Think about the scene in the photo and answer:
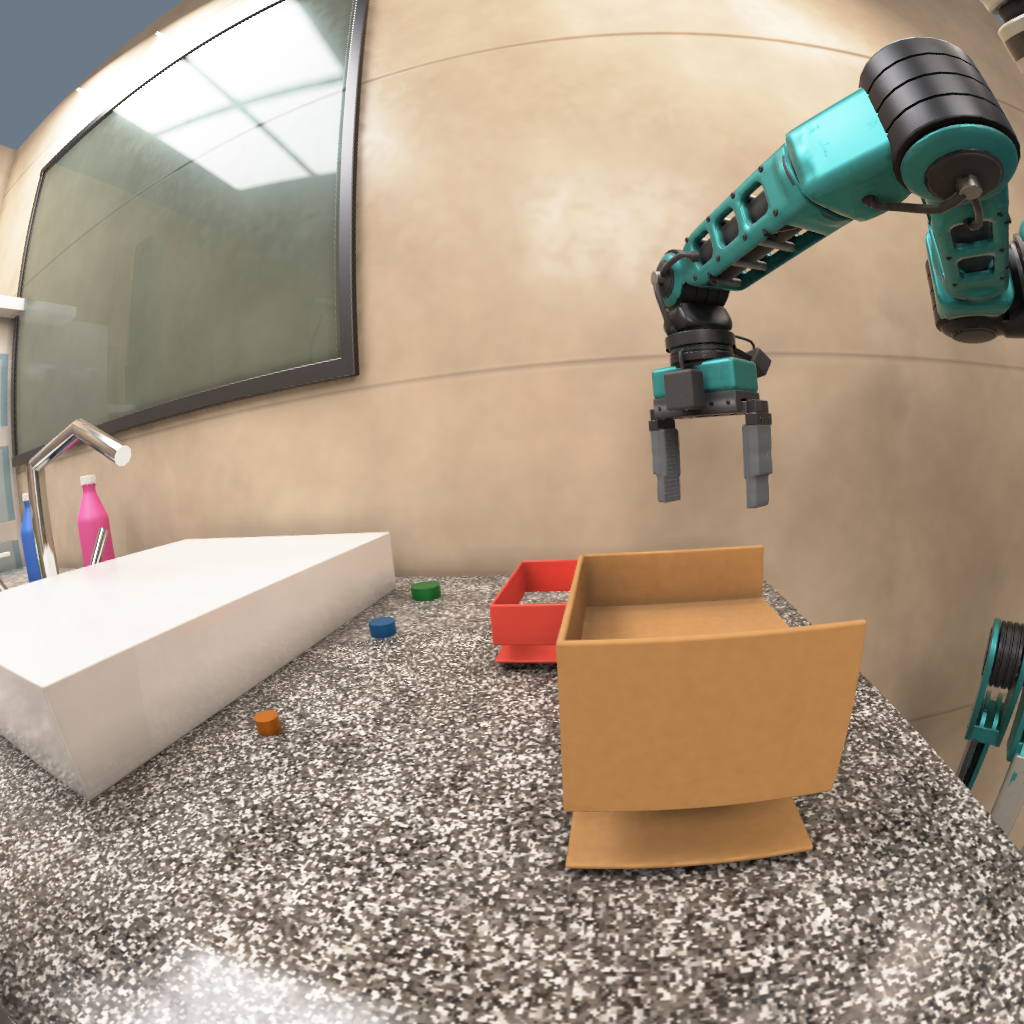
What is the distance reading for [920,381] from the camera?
53.7 centimetres

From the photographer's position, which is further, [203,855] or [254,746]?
[254,746]

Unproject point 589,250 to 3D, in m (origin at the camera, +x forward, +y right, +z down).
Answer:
(0.610, 0.107, -0.362)

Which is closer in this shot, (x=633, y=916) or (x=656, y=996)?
(x=656, y=996)

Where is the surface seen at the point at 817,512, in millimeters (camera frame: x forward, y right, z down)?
(599, 429, 1)

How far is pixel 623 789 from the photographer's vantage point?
16.0 centimetres

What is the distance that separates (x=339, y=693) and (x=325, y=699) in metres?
0.014

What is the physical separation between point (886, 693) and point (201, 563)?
1.023 meters

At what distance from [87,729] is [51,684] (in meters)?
0.038

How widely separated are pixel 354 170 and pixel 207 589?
683 mm

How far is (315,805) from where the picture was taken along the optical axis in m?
0.220

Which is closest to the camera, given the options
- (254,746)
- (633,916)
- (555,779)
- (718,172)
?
(633,916)

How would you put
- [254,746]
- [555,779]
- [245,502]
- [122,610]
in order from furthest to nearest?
[245,502] → [122,610] → [254,746] → [555,779]

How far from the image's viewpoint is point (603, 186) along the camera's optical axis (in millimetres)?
590

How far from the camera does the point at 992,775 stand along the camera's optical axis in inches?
22.28

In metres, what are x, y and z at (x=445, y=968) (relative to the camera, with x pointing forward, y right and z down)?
(0.123, -0.024, 0.166)

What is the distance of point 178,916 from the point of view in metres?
0.125

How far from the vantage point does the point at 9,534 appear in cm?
93.3

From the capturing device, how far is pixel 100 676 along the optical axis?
21.5 cm

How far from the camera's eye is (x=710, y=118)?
0.538 metres

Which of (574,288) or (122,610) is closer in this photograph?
(122,610)

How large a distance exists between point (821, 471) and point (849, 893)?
59.3 cm

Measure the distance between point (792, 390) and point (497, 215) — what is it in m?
0.485
